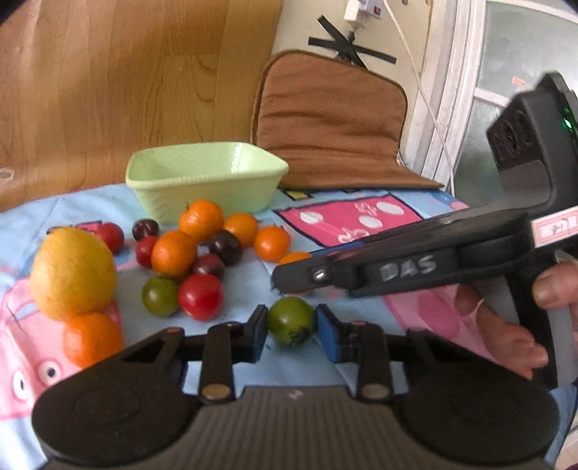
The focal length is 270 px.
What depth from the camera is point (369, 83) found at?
47.7cm

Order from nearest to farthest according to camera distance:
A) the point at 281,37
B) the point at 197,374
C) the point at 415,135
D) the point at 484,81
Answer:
the point at 197,374 < the point at 281,37 < the point at 484,81 < the point at 415,135

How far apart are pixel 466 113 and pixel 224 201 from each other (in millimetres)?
574

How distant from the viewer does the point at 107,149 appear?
1.129 ft

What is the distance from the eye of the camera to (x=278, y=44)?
37.2 cm

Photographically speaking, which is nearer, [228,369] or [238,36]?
[228,369]

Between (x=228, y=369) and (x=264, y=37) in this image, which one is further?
(x=264, y=37)

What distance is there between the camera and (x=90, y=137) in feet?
1.03

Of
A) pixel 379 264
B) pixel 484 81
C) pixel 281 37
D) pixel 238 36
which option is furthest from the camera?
pixel 484 81

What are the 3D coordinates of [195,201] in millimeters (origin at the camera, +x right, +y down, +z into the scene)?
(-88, -41, 224)

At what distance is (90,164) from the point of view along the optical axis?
33.6cm

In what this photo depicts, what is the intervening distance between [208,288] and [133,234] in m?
0.12

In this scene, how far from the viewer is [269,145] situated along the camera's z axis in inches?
18.19

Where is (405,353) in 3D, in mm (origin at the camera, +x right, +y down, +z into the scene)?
(41, 39, 89)

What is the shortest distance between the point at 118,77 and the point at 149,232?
0.29 metres

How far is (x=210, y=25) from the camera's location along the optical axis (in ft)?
0.95

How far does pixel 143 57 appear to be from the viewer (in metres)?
0.28

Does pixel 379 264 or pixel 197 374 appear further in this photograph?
pixel 197 374

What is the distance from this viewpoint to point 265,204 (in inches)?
11.66

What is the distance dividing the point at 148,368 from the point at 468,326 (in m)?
0.23

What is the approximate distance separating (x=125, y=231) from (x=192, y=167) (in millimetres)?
165

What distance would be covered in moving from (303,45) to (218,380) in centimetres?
52.6

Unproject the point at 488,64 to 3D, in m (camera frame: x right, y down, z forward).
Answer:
(0.438, -0.415, 0.377)
